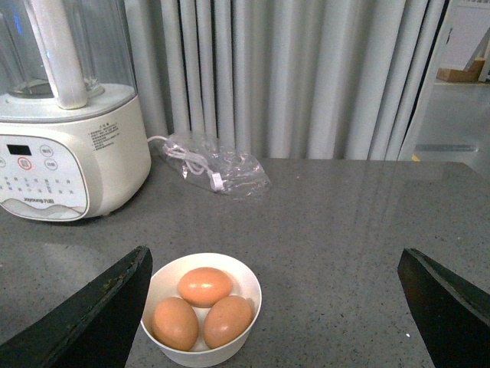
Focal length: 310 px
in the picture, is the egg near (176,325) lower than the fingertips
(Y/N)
Y.
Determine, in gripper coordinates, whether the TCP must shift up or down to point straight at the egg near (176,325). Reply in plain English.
To aim directly at the egg near (176,325), the end effector must shift, in its own frame, down.
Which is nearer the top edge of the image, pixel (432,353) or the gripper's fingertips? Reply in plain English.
The gripper's fingertips are closer to the top edge than pixel (432,353).
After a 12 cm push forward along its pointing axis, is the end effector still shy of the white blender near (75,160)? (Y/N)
Y
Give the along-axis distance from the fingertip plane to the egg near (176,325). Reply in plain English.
Counting only the direction the gripper points, the egg near (176,325) is ahead of the jaw tips by 0.099 m.
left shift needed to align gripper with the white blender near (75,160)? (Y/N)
Y
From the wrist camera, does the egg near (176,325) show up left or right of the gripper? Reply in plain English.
The side of the gripper that the egg near (176,325) is on is the left.
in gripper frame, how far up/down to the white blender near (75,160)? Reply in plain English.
The up/down move of the end effector in its own frame that lines it up with the white blender near (75,160) is 0.096 m down.
